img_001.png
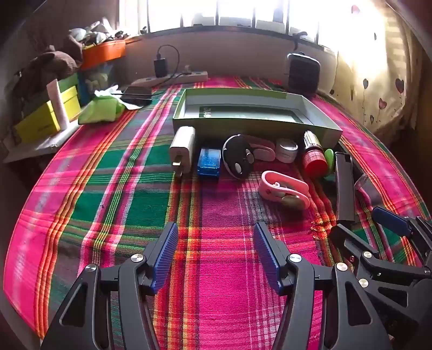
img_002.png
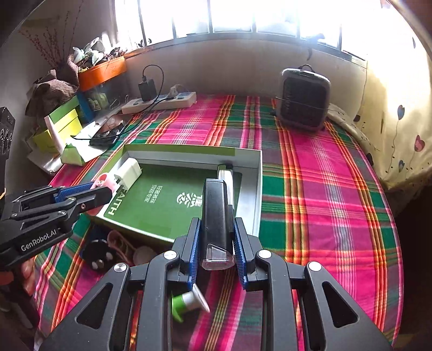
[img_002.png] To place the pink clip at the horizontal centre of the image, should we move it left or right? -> Right.
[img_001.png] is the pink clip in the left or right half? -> Right.
